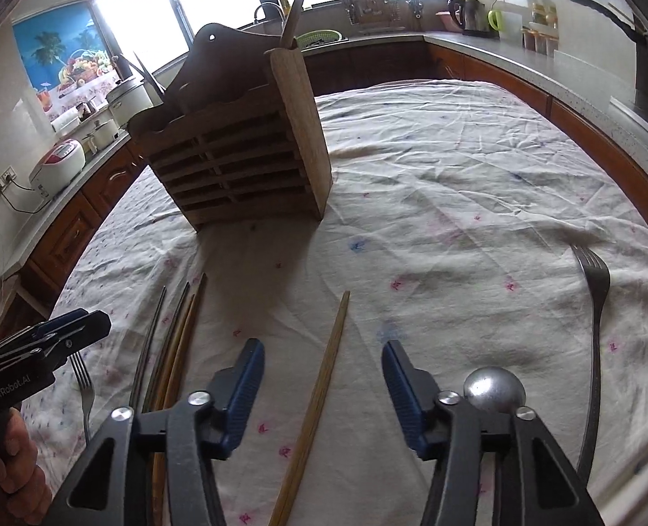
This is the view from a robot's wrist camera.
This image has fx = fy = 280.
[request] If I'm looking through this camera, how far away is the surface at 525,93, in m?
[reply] 0.377
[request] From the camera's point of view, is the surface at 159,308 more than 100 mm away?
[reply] yes
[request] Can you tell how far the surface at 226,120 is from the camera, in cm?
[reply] 16.6
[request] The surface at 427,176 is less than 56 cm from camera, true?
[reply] yes
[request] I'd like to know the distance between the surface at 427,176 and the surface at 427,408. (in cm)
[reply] 20.9
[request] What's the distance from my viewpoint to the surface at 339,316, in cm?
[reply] 16.3
